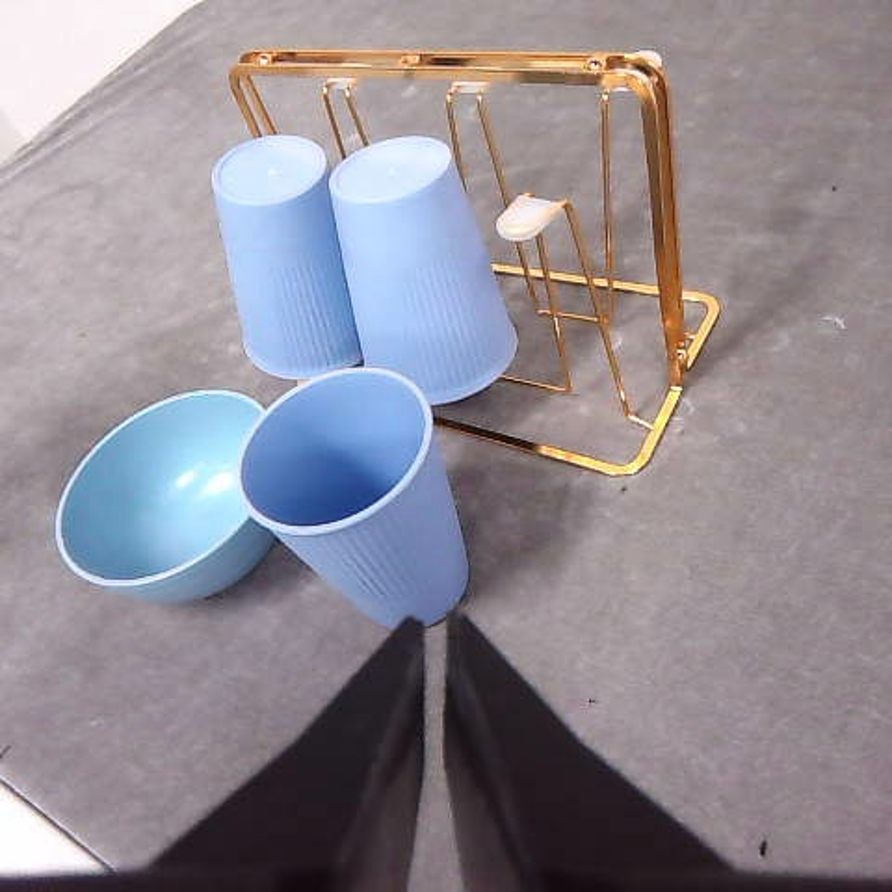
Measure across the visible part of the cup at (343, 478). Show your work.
Real span ≈ 11.2 cm
Edge pixels: (318, 378), (379, 621)
Span in pixels = √((379 − 318)² + (621 − 378)²) = 251 px
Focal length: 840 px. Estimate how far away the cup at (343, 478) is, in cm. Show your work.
Depth = focal length × real span / span in pixels = 840 × 11.2 / 251 = 37.5 cm
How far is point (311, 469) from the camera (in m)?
0.361
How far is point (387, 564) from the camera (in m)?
0.326
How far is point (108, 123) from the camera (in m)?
0.851
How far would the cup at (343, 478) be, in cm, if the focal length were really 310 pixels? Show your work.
Depth = focal length × real span / span in pixels = 310 × 11.2 / 251 = 13.8 cm
